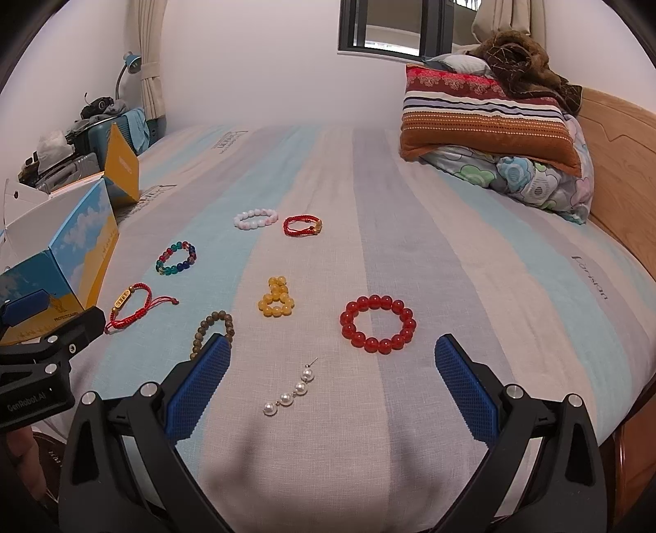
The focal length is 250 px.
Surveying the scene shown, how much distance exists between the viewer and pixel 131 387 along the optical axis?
0.162m

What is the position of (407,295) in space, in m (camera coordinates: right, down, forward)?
(0.086, 0.032, 0.288)

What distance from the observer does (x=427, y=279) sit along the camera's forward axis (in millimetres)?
313

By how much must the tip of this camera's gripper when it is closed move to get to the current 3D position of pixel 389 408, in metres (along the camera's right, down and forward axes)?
(0.044, 0.080, 0.054)

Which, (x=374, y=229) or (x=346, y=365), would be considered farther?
(x=374, y=229)

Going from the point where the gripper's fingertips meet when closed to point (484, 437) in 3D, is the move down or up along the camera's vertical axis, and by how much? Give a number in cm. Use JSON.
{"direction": "down", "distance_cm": 1.8}

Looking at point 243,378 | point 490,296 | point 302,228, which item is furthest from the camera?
point 302,228

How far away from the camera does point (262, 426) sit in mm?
164

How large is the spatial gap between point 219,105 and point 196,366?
4.566 ft

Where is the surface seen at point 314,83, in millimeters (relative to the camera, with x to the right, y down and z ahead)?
(-95, -883, 978)

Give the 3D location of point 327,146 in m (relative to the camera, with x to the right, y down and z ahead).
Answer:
(-0.025, -0.450, 0.863)

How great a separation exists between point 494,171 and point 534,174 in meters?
0.151

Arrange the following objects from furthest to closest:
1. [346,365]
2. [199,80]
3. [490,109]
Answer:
[199,80] → [490,109] → [346,365]

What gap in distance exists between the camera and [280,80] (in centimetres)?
96.1

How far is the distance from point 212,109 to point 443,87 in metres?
1.108

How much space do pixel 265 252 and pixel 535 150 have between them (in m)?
0.828

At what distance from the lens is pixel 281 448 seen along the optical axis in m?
0.151

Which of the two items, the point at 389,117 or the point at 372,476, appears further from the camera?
the point at 389,117

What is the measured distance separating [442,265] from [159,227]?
0.479 m

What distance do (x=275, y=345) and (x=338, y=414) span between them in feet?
0.287

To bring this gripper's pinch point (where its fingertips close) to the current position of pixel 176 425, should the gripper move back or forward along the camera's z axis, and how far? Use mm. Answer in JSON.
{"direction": "back", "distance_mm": 74}

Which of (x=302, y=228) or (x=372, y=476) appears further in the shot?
(x=302, y=228)

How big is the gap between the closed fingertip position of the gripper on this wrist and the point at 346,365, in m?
0.102

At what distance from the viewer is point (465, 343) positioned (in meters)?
0.236

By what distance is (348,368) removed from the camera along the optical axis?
21.4 centimetres

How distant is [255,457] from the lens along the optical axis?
0.467 ft

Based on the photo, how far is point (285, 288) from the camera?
0.275 metres
